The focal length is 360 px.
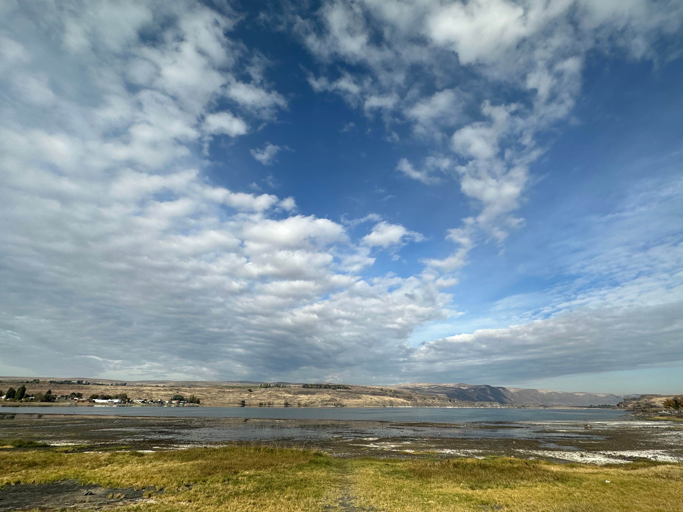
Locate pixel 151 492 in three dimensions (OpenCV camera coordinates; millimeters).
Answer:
(-14952, 19129, 30332)

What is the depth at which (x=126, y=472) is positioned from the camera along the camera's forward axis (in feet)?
122

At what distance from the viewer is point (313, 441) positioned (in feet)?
238

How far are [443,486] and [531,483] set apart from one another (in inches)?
334

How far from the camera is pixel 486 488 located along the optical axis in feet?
106

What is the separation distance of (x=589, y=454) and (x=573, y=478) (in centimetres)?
2848

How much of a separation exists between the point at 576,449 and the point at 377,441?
118ft

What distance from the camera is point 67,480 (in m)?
34.5

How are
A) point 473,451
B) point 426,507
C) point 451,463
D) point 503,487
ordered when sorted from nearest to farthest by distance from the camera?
point 426,507 < point 503,487 < point 451,463 < point 473,451

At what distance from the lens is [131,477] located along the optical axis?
35.1 metres

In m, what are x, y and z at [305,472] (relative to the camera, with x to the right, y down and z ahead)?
(-3.55, 23.54, 39.73)

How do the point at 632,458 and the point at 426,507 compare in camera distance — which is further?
the point at 632,458

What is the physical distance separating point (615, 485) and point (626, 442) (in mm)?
55657

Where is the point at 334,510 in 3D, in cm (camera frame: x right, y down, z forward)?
(-31, 1839, 2639)

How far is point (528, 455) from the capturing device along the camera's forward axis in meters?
55.1

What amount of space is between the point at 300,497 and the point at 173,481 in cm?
1253

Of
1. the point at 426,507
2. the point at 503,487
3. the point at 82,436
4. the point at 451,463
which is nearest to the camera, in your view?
the point at 426,507

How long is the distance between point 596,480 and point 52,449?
6680 cm

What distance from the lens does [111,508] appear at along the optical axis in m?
25.8

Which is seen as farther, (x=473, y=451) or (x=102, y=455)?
(x=473, y=451)

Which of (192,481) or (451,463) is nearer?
(192,481)

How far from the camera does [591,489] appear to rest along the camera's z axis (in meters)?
30.1

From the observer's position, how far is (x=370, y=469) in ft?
136
